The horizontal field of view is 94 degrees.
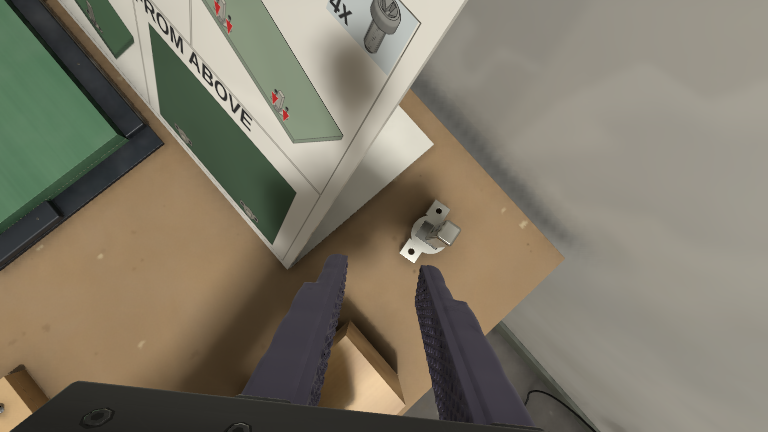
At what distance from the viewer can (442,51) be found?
1.051 feet

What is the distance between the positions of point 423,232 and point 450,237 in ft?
0.234

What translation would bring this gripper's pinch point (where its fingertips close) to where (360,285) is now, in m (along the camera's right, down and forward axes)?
(-0.022, 0.032, 0.147)

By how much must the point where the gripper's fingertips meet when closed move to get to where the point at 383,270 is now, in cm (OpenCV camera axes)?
(0.1, 1.8, 15.0)

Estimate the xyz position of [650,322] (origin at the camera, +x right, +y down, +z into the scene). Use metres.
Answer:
(0.268, 0.107, 0.361)

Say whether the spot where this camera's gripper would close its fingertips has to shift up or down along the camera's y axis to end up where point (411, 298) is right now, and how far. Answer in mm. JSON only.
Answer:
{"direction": "down", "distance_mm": 45}

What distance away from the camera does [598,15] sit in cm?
18.5

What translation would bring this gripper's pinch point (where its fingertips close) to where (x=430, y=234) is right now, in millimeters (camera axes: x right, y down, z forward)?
(43, -20, 115)

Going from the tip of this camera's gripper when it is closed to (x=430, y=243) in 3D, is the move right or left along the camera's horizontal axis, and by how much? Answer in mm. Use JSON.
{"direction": "right", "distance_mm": 44}

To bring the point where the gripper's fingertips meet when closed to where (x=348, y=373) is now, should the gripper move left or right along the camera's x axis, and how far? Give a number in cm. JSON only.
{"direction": "left", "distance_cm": 2.6}

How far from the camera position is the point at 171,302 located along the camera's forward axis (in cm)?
34.2

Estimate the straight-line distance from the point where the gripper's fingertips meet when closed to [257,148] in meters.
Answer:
0.133

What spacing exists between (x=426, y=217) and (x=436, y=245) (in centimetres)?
3.9

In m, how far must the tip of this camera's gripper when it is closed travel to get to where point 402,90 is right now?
0.105

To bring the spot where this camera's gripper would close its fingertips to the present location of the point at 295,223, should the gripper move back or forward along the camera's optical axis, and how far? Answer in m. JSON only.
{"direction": "forward", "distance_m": 0.075}

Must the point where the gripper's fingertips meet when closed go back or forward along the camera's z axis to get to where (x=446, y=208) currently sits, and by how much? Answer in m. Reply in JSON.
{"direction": "forward", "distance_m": 0.146}

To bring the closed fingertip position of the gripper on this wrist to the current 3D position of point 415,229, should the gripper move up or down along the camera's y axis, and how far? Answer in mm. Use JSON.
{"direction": "up", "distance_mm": 23}

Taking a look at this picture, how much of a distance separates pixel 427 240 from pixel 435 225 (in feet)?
0.051

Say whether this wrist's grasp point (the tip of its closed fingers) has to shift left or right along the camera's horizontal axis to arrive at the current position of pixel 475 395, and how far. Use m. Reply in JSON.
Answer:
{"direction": "right", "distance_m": 0.026}

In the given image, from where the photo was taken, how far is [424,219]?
349 mm
